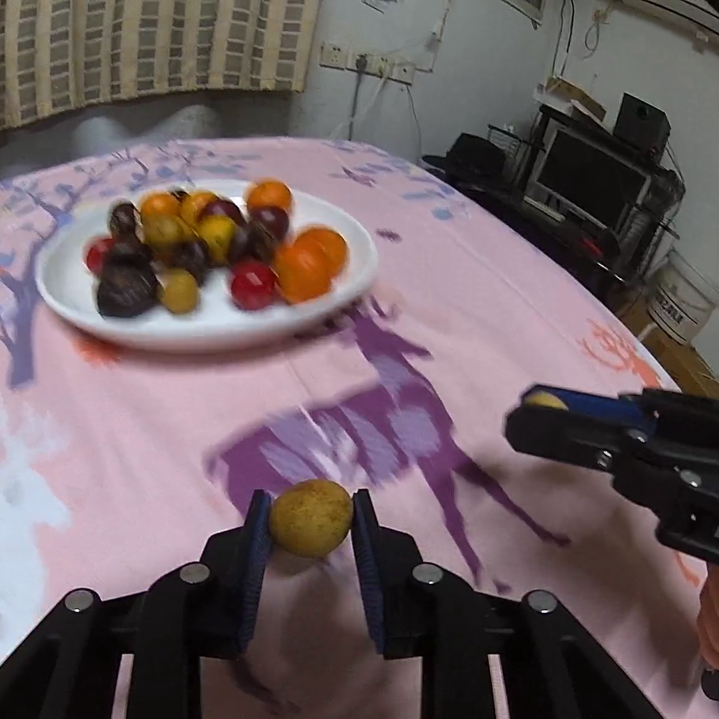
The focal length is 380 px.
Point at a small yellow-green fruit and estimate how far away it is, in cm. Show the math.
Location: (312, 516)
Endpoints: (303, 557), (318, 480)
Size in pixels = sqrt((318 - 303)^2 + (557 - 480)^2) = 78 px
Actual size: about 2.4 cm
Depth = focal length * actual size / size in pixels = 380 * 2.4 / 78 = 11.7 cm
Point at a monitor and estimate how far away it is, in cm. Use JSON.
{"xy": [594, 183], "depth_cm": 89.3}
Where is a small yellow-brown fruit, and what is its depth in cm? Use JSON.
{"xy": [181, 295], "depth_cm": 21.5}
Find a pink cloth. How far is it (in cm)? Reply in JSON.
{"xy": [5, 460], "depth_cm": 15.1}
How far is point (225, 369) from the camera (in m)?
0.209
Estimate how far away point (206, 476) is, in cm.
16.6
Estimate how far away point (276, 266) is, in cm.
22.4
